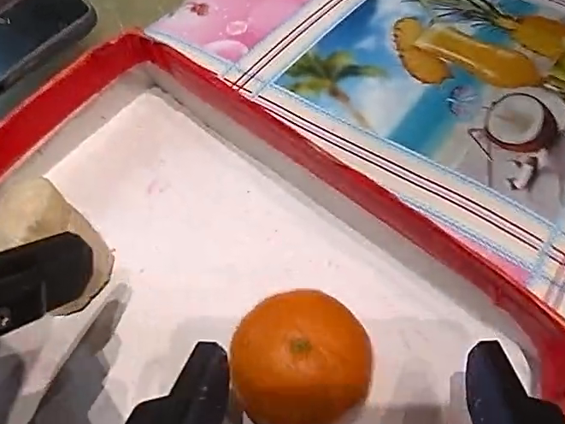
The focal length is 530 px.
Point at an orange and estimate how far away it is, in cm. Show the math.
Position in the image: (302, 361)
Opposite edges: (254, 306), (342, 420)
Size in the image = √((342 − 254)² + (420 − 306)²) = 144 px
Physical size ≈ 3.5 cm
Depth = focal length × physical size ÷ size in the image = 530 × 3.5 ÷ 144 = 12.9 cm
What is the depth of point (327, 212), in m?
0.175
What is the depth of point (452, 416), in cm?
14.0
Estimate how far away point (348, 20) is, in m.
0.237
